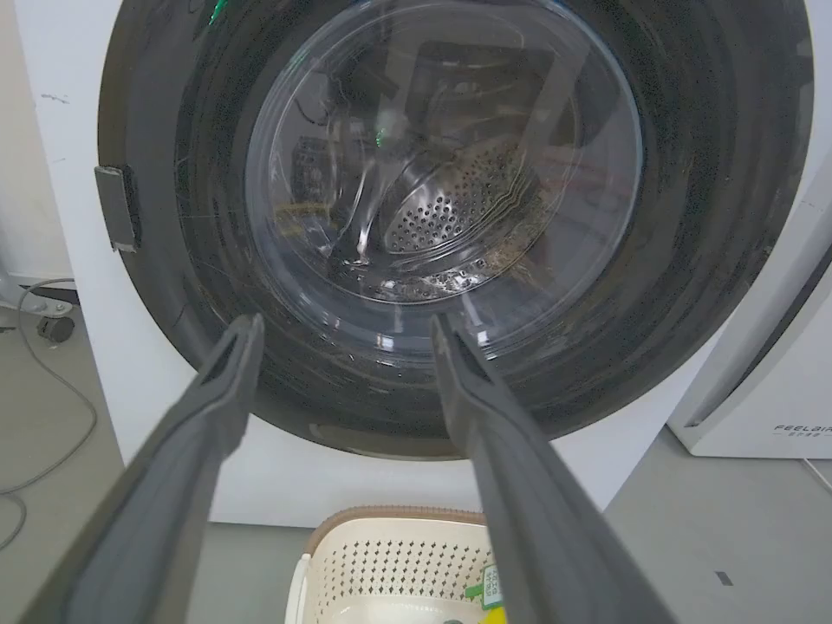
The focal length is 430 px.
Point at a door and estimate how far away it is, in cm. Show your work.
Pixel: (698, 217)
Endpoints: (107, 230), (780, 230)
Apparent size = 780 - 107 = 673 px
True size: about 48.8 cm
Distance = focal length * true size / apparent size = 430 * 48.8 / 673 = 31.2 cm
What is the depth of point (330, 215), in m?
0.39
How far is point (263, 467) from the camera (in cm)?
50.1
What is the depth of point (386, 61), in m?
0.32
